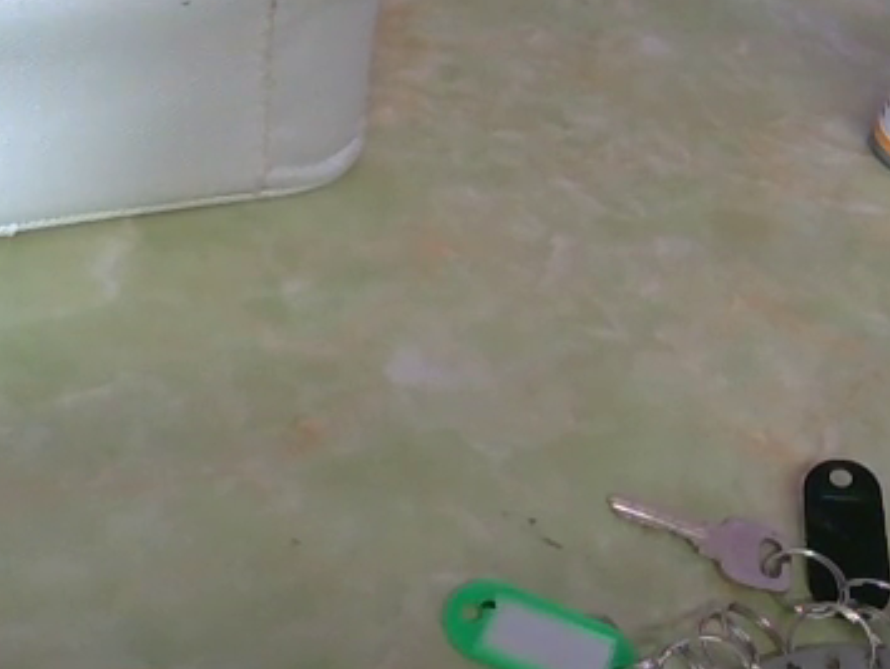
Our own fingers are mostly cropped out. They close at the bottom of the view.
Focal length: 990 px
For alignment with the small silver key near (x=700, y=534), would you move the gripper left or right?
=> Right
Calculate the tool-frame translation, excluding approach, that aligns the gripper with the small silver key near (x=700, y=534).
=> Right by 5.1 cm / down by 10.6 cm
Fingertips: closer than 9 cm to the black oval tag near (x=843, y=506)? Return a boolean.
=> False
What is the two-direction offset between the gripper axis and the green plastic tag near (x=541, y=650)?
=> Right by 0.6 cm / down by 10.8 cm
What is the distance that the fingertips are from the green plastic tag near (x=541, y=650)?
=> Approximately 15.2 cm
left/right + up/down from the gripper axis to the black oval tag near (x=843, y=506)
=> Right by 9.5 cm / down by 10.6 cm
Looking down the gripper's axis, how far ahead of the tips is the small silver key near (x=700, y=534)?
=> Approximately 14.9 cm
